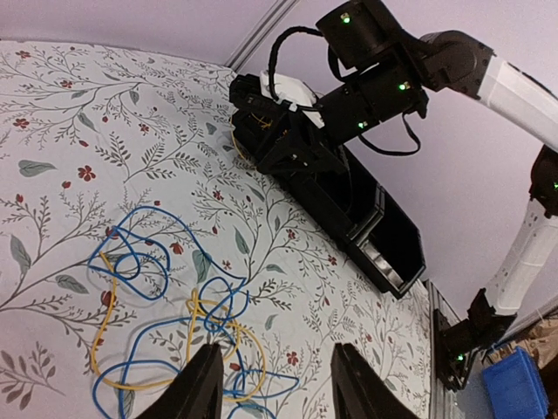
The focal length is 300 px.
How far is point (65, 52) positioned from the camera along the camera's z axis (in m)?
0.277

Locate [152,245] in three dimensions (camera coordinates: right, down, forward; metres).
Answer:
(-0.098, 0.031, 0.218)

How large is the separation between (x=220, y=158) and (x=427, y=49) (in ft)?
0.887

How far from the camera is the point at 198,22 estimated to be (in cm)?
49.4

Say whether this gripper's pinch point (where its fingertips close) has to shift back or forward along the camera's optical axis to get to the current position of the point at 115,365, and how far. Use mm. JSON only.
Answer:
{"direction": "forward", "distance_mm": 40}

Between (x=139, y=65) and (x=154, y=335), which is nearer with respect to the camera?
(x=154, y=335)

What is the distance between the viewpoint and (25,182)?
16.4cm

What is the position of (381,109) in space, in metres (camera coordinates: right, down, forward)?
(0.105, -0.096, 0.276)

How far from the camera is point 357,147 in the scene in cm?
65.2

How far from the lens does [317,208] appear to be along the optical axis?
1.363ft

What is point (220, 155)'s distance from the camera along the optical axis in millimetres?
374

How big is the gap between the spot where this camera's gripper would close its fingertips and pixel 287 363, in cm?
16.0

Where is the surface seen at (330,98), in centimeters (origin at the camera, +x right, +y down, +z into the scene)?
(5.7, -11.2, 29.4)

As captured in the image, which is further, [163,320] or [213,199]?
[213,199]

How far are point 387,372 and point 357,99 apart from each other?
31.9 centimetres

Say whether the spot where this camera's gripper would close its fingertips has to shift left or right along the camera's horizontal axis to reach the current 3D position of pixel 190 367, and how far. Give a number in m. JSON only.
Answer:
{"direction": "left", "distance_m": 0.025}

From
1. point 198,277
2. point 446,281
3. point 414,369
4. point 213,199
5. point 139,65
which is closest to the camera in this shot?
point 198,277

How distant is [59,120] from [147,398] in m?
0.244

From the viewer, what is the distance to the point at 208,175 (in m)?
0.330

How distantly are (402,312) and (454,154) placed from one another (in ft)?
1.189

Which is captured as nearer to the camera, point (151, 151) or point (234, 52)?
point (151, 151)

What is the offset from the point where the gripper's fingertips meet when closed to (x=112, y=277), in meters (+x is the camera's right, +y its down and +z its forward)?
(-0.112, -0.003, 0.084)

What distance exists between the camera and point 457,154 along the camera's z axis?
0.563 m

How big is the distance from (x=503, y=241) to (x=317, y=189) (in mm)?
516

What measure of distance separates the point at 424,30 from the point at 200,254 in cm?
63.3

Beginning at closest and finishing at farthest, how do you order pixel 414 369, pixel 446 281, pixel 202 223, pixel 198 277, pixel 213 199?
pixel 198 277
pixel 202 223
pixel 213 199
pixel 414 369
pixel 446 281

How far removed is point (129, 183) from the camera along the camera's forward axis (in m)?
0.239
